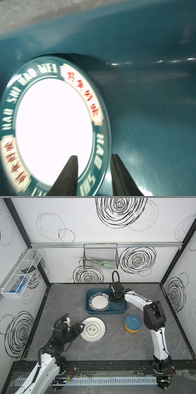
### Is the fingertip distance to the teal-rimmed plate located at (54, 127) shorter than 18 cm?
Yes.

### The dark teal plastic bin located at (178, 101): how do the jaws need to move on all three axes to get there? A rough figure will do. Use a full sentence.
From the current fingertip position, the dark teal plastic bin located at (178, 101) is reached by moving 10 cm to the right, 3 cm up and 5 cm forward.

